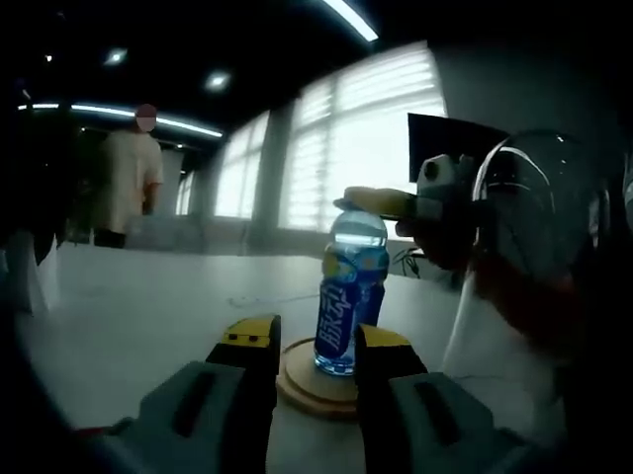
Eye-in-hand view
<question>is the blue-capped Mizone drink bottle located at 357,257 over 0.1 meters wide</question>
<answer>no</answer>
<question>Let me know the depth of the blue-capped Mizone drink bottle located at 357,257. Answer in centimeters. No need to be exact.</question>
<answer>Looks like 19 centimeters.</answer>
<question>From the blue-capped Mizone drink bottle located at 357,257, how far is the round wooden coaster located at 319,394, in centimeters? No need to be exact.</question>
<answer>Roughly 15 centimeters.</answer>
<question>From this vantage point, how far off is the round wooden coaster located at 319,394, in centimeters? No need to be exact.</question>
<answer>Around 16 centimeters.</answer>
